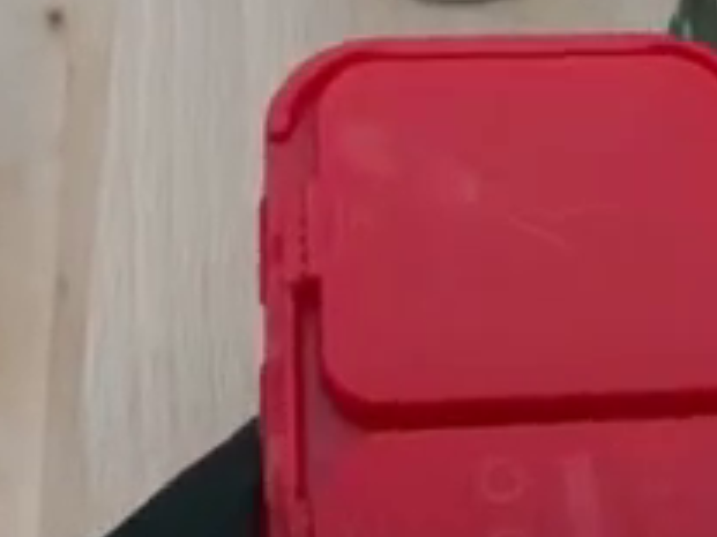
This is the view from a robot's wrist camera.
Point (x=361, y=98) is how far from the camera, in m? 0.102 meters
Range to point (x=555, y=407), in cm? 8.8 centimeters
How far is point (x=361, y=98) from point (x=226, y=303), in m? 0.087 meters
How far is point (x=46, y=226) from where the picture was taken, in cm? 36.0 centimeters
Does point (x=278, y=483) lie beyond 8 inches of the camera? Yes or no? no
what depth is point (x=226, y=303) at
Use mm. 183 millimeters
